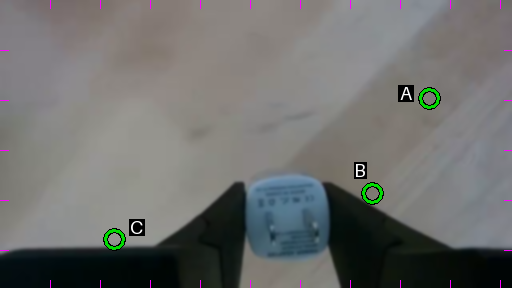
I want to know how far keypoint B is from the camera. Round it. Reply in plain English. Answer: It's roughly 0.15 metres from the lens.
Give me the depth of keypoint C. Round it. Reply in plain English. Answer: Looks like 0.16 metres.
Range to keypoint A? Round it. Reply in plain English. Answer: Maybe 0.14 metres.
